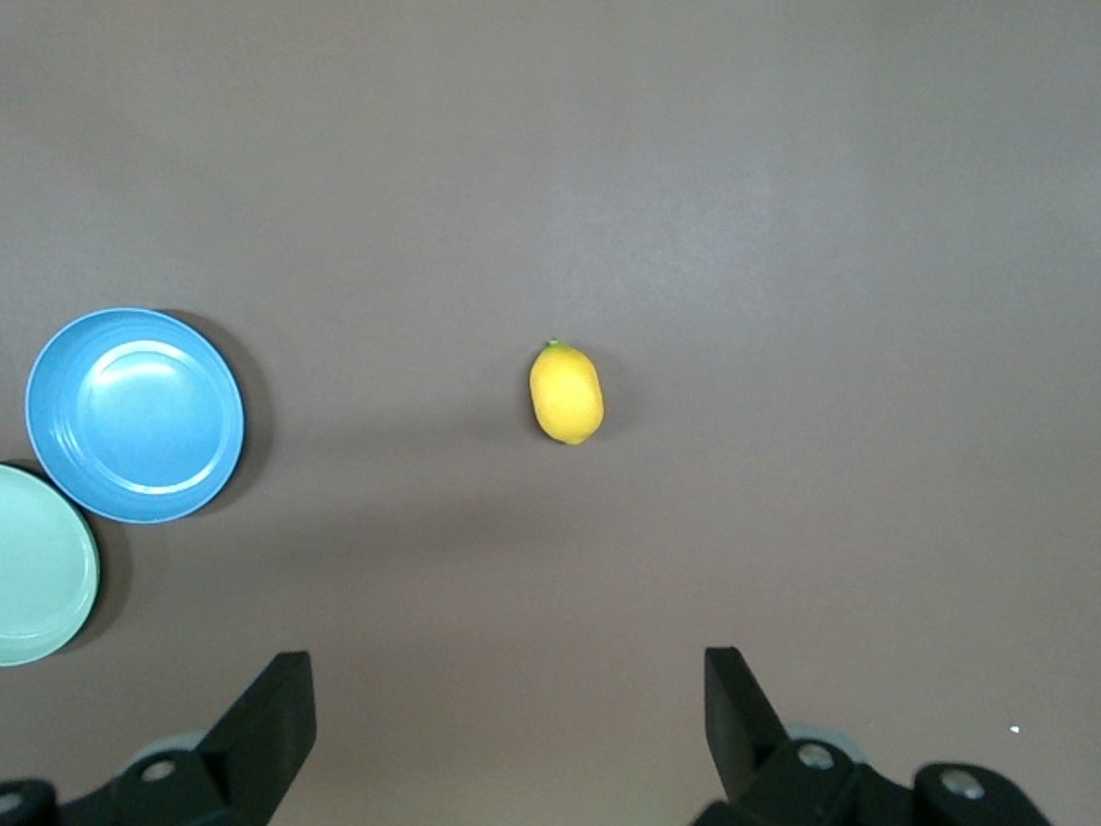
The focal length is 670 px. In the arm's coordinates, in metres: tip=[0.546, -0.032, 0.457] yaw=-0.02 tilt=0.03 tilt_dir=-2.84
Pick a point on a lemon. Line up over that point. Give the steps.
Lemon: pixel (568, 400)
Going straight down, the gripper lands at: (552, 426)
Offset right in the image ≈ 0.014 m
Offset up in the image ≈ 0.023 m
Image right, in the arm's axes = (cos(yaw), sin(yaw)) = (cos(-0.02), sin(-0.02)) = (1.000, -0.020)
Image up, in the arm's axes = (-sin(yaw), cos(yaw)) = (0.020, 1.000)
Move = offset right · image right + offset up · image up = 0.014 · (1.000, -0.020) + 0.023 · (0.020, 1.000) = (0.014, 0.023) m
New position = tip + move = (0.546, -0.032) + (0.014, 0.023) = (0.560, -0.009) m
Distance to move = √(0.014² + 0.023²) = 0.027 m
Lined up before the move (within 0.02 m)? 0.027 ≥ 0.02, so no
